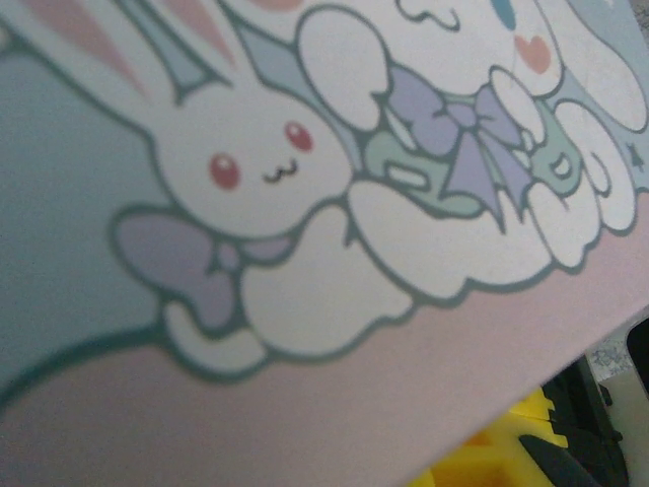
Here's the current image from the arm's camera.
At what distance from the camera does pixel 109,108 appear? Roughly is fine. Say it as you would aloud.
forty-two millimetres
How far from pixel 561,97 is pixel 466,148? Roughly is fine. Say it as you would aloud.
twenty-nine millimetres
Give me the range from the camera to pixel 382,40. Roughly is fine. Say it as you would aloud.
fifty-nine millimetres
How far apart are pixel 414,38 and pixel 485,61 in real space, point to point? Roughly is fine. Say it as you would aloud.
fifteen millimetres
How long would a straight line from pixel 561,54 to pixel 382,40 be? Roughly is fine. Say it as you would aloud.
forty-three millimetres
